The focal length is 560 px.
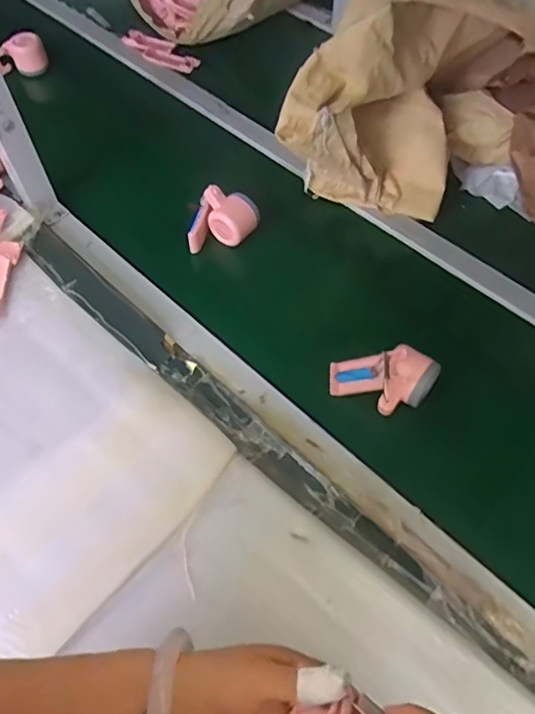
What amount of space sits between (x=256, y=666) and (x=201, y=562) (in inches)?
7.95

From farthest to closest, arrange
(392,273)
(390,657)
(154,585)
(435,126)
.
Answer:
(392,273), (435,126), (154,585), (390,657)

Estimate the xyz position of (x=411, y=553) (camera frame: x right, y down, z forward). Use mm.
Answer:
(146, 199, 566)

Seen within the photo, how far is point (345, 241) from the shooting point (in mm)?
915

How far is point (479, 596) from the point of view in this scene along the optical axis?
0.546 meters

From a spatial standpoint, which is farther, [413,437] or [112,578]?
[413,437]

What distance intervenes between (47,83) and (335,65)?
686 mm

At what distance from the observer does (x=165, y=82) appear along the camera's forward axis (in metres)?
0.989

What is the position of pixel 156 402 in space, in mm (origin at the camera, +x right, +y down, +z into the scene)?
(-127, 52, 638)

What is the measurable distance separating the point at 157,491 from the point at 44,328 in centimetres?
28.4

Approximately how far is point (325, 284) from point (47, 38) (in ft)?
2.315

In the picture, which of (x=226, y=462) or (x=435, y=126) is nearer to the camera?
(x=226, y=462)

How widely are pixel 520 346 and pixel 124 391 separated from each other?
706mm

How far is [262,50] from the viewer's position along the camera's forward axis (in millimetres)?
1155

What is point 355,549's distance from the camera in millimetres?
577

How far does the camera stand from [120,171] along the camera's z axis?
92.7 centimetres

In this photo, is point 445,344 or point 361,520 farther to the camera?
point 445,344

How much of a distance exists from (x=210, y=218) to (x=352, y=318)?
324mm

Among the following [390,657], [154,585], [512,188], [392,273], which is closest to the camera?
[390,657]

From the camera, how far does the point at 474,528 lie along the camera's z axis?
3.326 ft

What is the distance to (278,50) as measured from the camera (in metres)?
1.159

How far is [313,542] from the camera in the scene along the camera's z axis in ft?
1.898

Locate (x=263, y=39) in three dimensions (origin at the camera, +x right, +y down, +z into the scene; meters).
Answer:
(-0.008, -0.649, 1.142)
